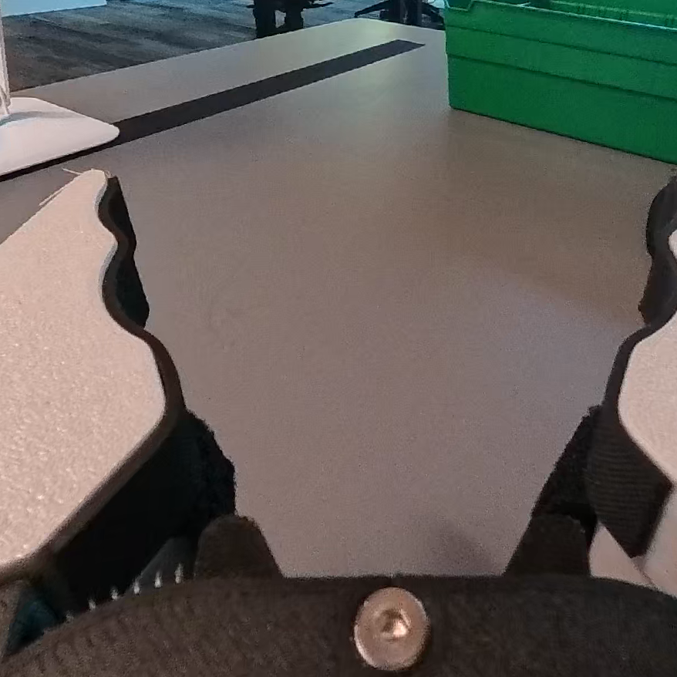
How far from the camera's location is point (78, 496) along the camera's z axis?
0.233 ft

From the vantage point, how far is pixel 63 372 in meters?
0.083

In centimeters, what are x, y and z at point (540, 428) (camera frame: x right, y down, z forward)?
(7.9, 3.1, 24.6)

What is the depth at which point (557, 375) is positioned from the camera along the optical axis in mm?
267

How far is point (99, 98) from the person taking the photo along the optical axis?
1.866 ft

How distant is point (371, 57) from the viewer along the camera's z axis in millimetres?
692

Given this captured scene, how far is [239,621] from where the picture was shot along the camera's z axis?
0.057 metres

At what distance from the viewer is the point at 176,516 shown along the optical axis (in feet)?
0.273

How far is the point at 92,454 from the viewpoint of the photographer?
0.074m

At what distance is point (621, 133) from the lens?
447mm
